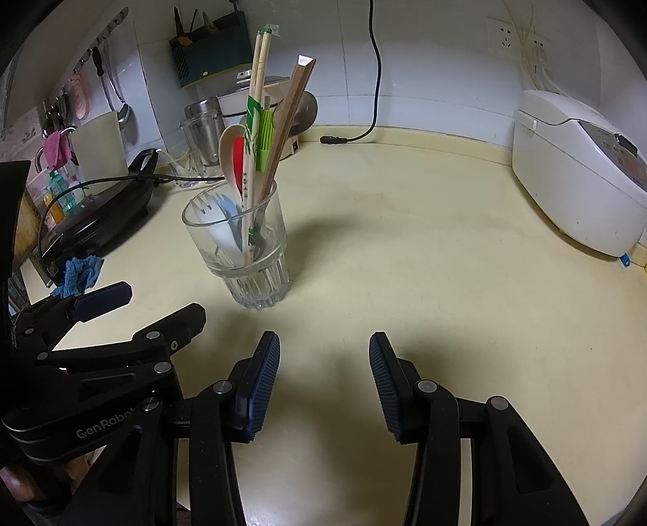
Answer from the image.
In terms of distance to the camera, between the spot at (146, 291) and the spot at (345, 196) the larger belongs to the spot at (345, 196).
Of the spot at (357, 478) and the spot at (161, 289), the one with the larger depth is the spot at (161, 289).
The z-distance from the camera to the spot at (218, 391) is 2.8 inches.
